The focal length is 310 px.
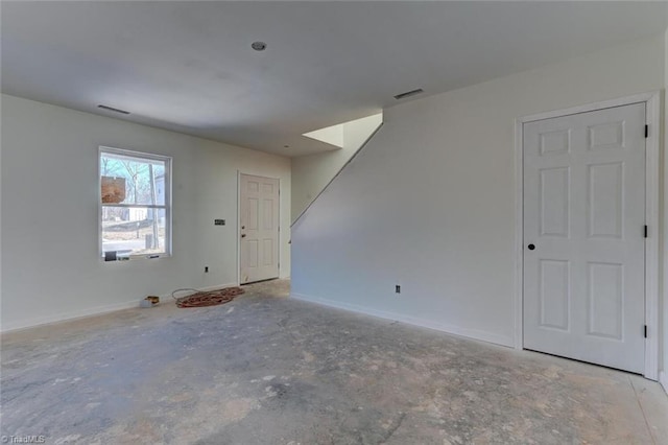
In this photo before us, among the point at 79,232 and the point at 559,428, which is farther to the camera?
the point at 79,232

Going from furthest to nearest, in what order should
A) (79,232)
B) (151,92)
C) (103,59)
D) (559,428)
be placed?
(79,232)
(151,92)
(103,59)
(559,428)

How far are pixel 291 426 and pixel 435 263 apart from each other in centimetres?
229

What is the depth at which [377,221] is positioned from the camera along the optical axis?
401 cm

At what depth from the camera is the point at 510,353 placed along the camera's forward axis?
2865 millimetres

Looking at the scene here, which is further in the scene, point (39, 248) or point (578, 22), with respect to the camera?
point (39, 248)

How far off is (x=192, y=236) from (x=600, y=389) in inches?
206

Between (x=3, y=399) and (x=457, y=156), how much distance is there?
4.20 metres

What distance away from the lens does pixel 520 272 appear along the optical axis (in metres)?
2.98

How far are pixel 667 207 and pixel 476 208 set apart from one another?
1350 mm

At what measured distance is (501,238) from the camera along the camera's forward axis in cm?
308

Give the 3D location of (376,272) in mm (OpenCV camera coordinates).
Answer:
(542, 636, 4031)

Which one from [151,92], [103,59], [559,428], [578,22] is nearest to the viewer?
[559,428]

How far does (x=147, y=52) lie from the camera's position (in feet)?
8.34

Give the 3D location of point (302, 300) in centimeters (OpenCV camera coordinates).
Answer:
(-49, 119, 482)

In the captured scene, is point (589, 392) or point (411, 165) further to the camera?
point (411, 165)

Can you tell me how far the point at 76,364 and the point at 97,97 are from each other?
275cm

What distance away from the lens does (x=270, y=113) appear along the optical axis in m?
4.02

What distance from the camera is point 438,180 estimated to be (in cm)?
348

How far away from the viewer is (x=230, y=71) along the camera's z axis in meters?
2.88

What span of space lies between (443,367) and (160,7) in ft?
10.8

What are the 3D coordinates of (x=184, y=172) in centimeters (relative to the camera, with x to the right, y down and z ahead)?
(-241, -80, 505)

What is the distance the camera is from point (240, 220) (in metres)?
5.88
